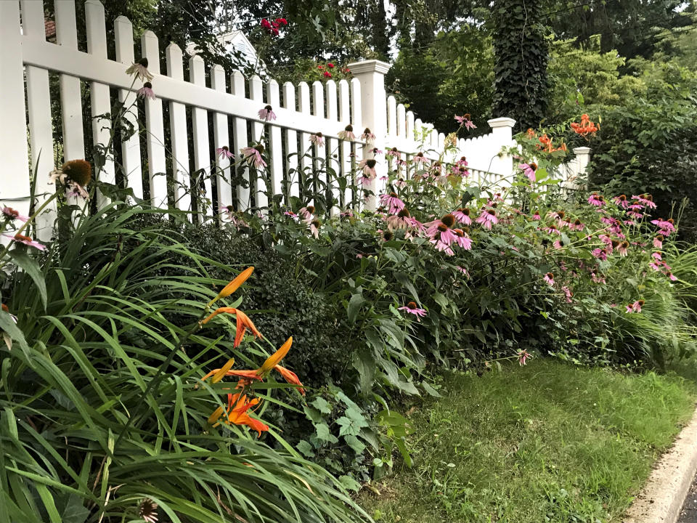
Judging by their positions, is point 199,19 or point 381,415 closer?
point 381,415

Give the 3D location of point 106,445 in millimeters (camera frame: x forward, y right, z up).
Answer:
(1115, -482, -366)

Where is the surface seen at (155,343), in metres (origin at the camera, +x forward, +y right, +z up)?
(1.67, -0.57, -0.24)

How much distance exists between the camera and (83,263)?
1.86m

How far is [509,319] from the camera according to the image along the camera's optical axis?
11.2 ft

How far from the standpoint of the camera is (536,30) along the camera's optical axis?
24.8ft

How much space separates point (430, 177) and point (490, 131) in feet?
35.5

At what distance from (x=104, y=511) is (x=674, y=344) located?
11.4ft

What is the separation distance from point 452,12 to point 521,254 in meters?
17.1

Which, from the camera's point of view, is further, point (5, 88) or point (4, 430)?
point (5, 88)

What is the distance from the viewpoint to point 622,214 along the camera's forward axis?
451cm

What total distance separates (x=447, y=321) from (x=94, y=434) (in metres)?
2.00

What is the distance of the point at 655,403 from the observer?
2863 millimetres

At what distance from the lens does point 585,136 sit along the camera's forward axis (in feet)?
25.1

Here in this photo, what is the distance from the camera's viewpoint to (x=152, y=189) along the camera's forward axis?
8.03 feet

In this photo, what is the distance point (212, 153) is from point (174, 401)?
172 cm

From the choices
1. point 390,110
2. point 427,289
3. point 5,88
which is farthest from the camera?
point 390,110

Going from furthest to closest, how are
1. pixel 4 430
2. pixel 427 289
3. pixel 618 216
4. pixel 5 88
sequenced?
pixel 618 216, pixel 427 289, pixel 5 88, pixel 4 430

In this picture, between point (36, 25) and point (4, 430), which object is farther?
point (36, 25)

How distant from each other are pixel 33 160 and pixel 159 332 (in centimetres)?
93

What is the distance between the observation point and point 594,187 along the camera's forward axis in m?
7.28

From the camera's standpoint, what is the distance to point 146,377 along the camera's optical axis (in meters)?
1.41

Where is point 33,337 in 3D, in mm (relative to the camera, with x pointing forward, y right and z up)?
(1482, -833, -201)
